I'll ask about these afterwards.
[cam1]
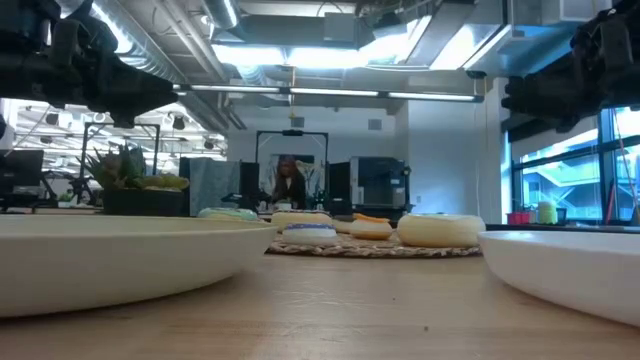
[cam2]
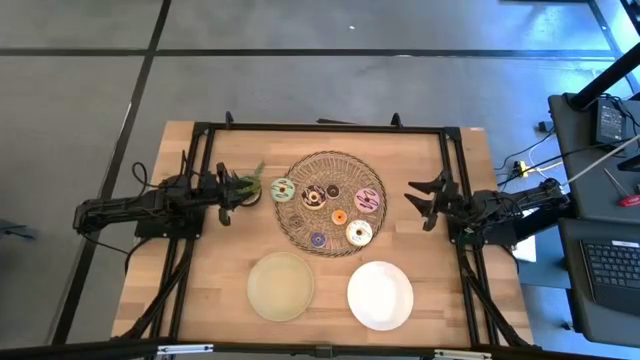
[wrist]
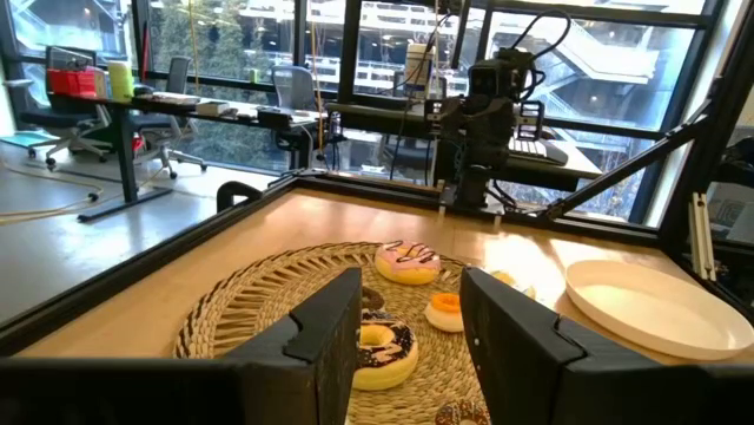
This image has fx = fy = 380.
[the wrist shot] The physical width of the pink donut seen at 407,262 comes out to 8.6 cm.
